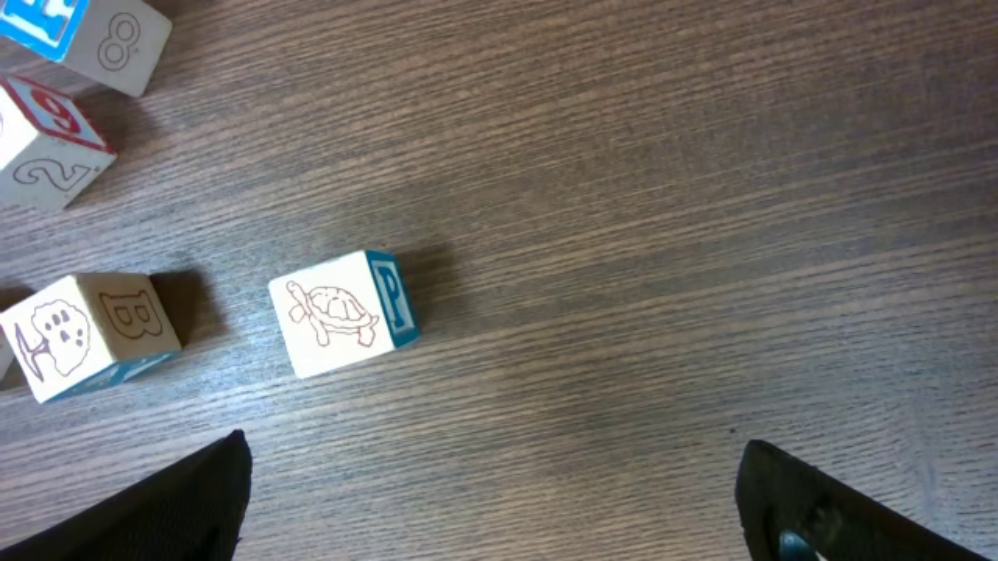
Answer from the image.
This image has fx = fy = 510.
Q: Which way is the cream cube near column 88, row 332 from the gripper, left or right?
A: left
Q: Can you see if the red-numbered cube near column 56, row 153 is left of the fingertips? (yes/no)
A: yes
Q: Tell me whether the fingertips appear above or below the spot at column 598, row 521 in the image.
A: above
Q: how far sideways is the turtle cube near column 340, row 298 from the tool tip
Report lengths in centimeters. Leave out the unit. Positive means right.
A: -4.3
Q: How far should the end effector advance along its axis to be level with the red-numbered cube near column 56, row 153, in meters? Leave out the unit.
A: 0.092
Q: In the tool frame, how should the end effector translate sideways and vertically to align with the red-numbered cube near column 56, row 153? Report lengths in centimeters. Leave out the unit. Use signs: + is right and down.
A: -14.2, -4.1
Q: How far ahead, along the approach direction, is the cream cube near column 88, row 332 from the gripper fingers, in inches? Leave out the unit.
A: 2.2
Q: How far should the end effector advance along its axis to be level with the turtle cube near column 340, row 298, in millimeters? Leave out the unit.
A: 54
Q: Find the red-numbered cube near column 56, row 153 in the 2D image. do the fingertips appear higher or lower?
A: lower
